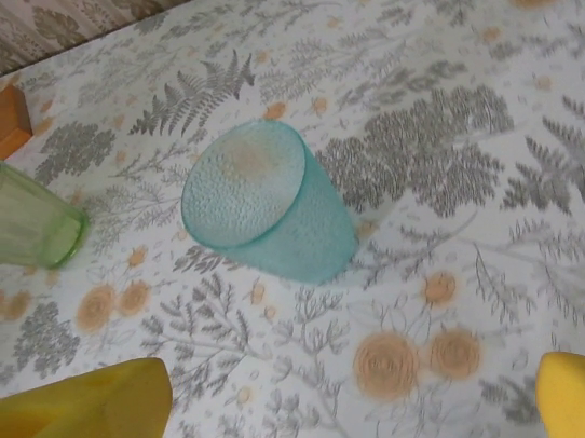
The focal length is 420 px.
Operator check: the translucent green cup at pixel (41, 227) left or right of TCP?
left
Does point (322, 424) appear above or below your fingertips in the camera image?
below
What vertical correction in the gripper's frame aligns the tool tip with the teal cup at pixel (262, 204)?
4.1 centimetres down
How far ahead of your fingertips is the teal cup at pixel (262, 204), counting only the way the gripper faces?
approximately 19.1 centimetres
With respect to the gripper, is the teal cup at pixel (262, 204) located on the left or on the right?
left
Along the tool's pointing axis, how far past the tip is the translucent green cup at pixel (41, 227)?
approximately 25.5 centimetres
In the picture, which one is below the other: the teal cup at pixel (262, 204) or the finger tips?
the finger tips
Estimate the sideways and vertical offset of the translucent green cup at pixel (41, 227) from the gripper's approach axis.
26.5 centimetres left, 9.0 centimetres down
